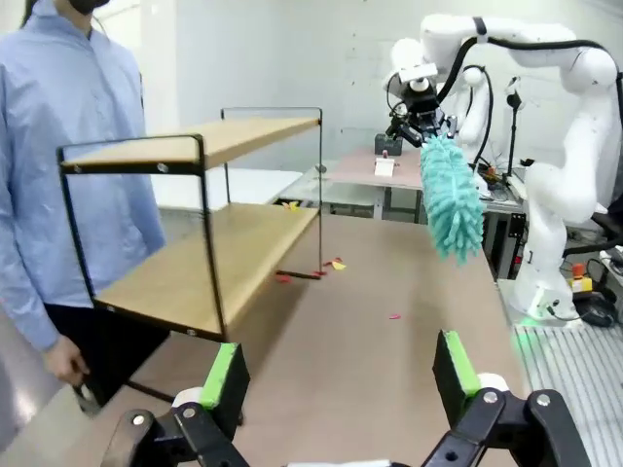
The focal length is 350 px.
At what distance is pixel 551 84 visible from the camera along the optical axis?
250.5cm

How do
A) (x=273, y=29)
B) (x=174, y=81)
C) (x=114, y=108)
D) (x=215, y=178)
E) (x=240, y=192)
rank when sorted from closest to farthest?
(x=114, y=108)
(x=240, y=192)
(x=215, y=178)
(x=174, y=81)
(x=273, y=29)

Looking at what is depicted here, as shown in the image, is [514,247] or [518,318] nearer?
[518,318]

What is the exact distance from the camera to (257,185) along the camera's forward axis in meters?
1.439

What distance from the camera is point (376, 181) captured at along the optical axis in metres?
1.798

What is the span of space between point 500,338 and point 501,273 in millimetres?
1815

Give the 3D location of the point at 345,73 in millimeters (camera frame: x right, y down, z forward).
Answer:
(254, -1691, 3045)

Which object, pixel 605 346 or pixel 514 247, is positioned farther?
pixel 514 247

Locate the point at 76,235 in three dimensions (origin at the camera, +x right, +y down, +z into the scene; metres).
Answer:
(-0.293, -0.019, 0.355)

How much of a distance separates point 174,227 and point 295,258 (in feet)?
2.344

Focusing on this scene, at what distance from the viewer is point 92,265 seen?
585 millimetres

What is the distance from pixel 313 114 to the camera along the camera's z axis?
10.775 feet

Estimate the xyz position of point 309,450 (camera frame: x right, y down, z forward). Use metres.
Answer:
(-0.011, 0.247, 0.387)

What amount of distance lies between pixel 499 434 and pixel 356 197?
6.893 ft

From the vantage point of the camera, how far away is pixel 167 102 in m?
1.793

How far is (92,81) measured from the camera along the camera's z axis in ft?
1.741

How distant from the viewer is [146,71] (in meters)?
1.720

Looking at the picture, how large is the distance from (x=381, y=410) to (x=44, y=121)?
27.84 inches

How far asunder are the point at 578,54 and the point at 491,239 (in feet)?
5.878

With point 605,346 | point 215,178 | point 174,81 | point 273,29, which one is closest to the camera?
point 605,346

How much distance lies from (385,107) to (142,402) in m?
3.227

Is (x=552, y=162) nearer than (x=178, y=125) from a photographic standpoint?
No

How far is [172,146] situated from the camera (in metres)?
0.321
